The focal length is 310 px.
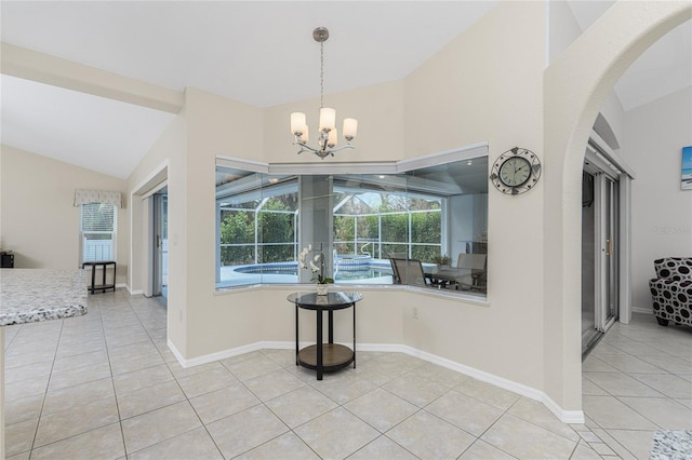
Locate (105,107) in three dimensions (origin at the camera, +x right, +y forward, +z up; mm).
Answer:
(-2886, 3750, 1472)

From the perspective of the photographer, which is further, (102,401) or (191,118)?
(191,118)

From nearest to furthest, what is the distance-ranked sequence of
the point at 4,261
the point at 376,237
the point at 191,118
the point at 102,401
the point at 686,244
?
the point at 102,401
the point at 191,118
the point at 376,237
the point at 686,244
the point at 4,261

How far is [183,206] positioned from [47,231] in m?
5.74

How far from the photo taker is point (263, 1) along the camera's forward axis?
2.26 metres

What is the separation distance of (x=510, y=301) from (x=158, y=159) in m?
4.62

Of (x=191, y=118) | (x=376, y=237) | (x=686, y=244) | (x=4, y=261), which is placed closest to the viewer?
(x=191, y=118)

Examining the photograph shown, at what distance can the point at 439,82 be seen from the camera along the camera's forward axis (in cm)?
307

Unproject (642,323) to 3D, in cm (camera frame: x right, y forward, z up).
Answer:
(417, 439, -131)

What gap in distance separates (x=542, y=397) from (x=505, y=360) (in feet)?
1.12

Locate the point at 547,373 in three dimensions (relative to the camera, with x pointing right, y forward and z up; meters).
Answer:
(1.52, 2.35, -1.08)

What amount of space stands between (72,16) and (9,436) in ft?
9.45

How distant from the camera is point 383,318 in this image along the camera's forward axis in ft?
11.4

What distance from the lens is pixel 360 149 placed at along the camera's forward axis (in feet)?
11.5

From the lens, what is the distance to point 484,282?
2.81 metres

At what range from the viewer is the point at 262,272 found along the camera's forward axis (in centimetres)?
367

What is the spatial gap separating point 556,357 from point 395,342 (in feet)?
5.17

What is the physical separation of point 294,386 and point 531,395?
1909 mm

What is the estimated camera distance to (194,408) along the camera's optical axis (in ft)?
7.73

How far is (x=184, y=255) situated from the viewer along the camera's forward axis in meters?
3.16

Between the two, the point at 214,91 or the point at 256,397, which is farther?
the point at 214,91

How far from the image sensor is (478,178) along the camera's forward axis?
2863 millimetres
